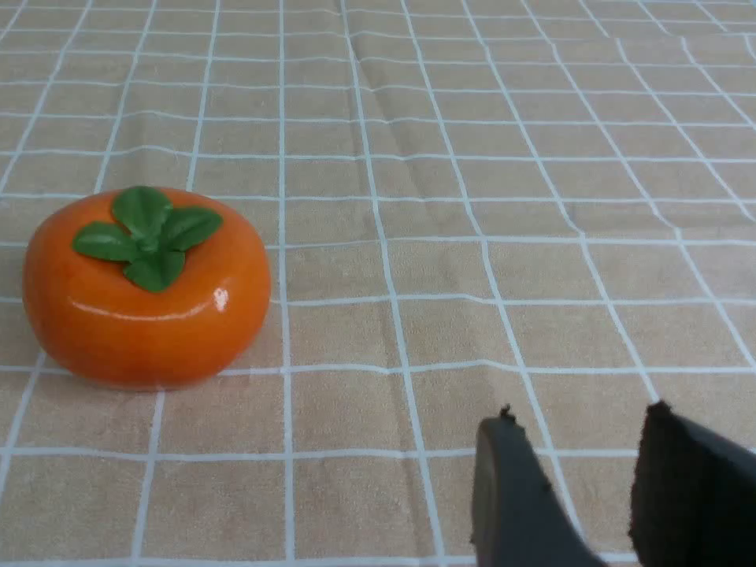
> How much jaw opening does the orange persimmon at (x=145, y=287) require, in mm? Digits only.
87
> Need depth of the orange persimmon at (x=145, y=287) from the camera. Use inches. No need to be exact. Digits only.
9
